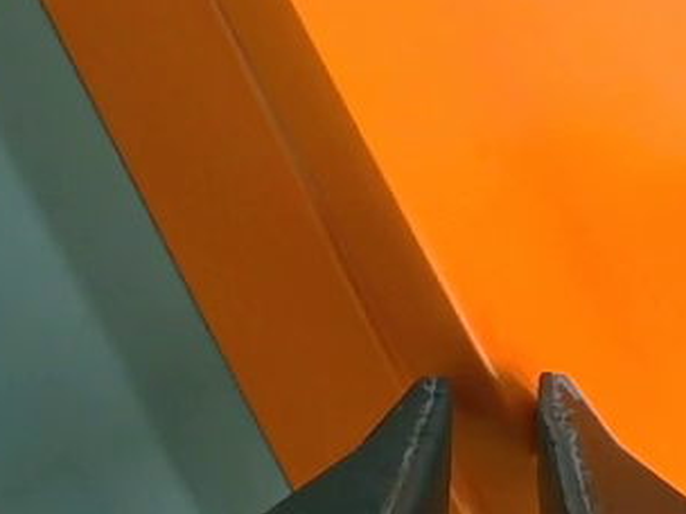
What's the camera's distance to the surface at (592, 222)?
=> I'd estimate 6.5 inches.
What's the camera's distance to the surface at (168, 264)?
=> I'd estimate 7.4 inches.
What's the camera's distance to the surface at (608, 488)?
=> I'd estimate 3.5 inches.
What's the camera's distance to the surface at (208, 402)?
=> I'd estimate 7.3 inches.
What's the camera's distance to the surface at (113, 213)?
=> I'd estimate 7.2 inches.
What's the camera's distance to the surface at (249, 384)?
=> I'd estimate 7.0 inches.
